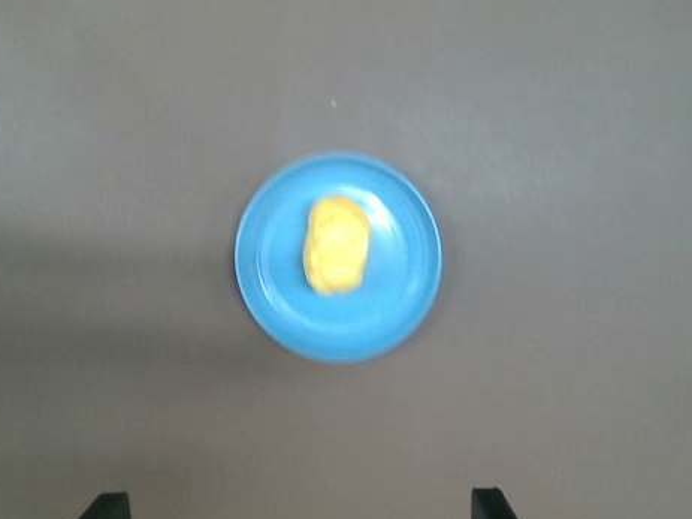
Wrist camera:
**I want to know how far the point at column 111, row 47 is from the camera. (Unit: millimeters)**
About 554 mm.

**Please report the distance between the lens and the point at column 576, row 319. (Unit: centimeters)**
Roughly 57.1 cm.

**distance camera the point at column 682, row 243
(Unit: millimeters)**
The camera is 562 mm from the point at column 682, row 243.

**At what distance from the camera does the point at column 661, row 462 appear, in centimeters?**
Around 58.2 cm.

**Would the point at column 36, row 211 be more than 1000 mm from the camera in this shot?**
No.

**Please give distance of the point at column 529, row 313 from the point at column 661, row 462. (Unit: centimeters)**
It's about 21.1 cm.

